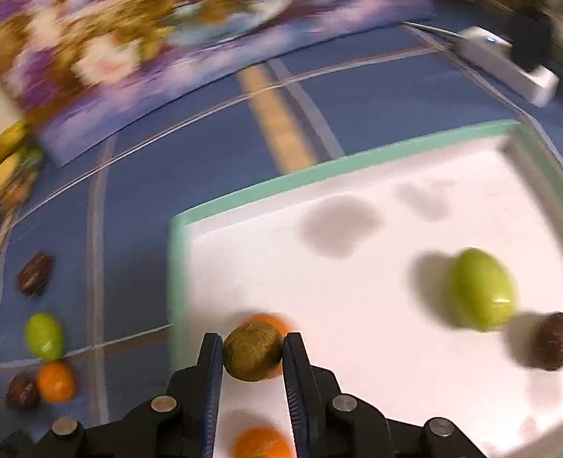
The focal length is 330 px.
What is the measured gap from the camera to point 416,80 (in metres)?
0.286

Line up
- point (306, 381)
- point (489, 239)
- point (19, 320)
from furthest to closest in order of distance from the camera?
point (19, 320)
point (489, 239)
point (306, 381)

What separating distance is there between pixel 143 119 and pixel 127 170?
95mm

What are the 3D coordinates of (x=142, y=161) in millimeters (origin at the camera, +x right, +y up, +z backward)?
(-148, 76, -322)

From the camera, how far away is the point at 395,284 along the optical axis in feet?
0.629

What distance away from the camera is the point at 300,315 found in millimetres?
197

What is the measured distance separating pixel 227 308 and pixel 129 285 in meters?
0.095

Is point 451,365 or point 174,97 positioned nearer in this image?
point 451,365

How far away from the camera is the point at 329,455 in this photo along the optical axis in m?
0.062

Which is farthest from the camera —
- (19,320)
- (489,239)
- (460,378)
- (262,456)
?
(19,320)

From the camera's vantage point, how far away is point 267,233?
0.767ft

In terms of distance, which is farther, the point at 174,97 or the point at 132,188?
the point at 174,97

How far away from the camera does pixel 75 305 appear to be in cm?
24.9

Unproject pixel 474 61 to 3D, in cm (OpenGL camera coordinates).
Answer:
(22.4, 19.5, -28.7)

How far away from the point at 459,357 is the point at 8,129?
22.40 inches

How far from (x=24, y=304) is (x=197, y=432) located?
1.099ft

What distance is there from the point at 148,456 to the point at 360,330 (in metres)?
0.151

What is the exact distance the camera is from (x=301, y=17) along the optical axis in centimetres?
33.7

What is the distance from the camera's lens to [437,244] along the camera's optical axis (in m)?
0.198

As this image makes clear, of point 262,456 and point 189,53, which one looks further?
point 189,53

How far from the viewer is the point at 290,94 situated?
310 mm

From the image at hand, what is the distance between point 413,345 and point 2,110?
60.8 cm

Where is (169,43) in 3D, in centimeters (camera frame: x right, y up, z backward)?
(-12.6, 22.6, -32.5)
